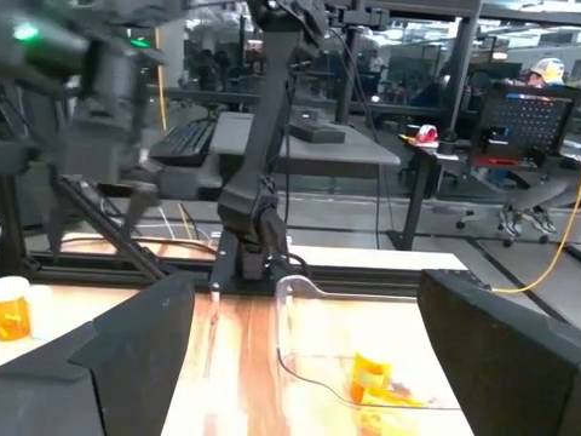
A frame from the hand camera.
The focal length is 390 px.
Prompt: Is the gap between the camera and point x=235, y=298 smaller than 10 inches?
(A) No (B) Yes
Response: A

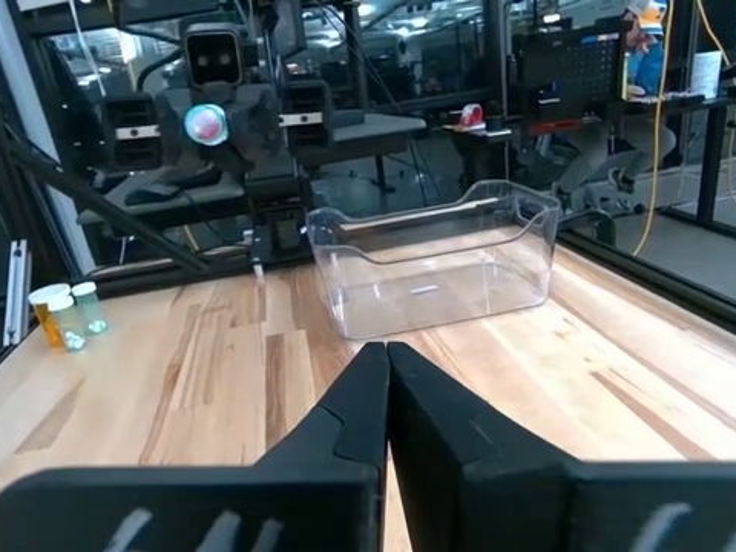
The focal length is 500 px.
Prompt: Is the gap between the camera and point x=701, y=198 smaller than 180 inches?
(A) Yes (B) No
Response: A

